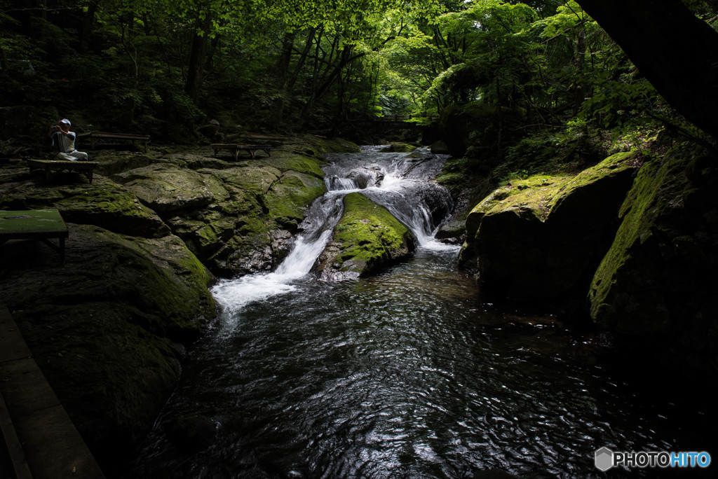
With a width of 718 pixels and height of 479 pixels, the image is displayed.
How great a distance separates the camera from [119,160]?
34.5 feet

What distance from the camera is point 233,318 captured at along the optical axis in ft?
20.9

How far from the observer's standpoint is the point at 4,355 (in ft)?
10.2

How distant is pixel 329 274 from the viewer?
28.6 ft

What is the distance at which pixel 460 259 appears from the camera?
9.30 m

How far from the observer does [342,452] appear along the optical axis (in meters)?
3.43

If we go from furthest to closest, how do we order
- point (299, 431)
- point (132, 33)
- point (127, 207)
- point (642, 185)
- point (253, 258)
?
1. point (132, 33)
2. point (253, 258)
3. point (127, 207)
4. point (642, 185)
5. point (299, 431)

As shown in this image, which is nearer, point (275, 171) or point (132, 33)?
point (275, 171)

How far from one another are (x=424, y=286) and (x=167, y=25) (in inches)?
732

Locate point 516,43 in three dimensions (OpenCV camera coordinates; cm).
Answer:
(541, -676, 1158)

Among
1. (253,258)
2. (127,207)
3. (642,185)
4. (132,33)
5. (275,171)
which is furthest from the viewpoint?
(132,33)

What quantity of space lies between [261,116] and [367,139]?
994cm

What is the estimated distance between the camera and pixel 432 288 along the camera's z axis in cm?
770

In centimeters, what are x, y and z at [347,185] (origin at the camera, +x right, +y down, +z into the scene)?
(-52, -244, 1513)

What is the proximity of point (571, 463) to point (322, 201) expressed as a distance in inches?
424

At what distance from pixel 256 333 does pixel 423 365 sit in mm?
2828

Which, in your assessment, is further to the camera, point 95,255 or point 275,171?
point 275,171

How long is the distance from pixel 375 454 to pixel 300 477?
762 mm

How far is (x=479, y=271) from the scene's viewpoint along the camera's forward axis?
7.84m

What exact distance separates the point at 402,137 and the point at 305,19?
18464 mm

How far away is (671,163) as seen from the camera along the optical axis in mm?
4430

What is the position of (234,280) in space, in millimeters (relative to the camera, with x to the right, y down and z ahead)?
(-3160, 1041, 8555)
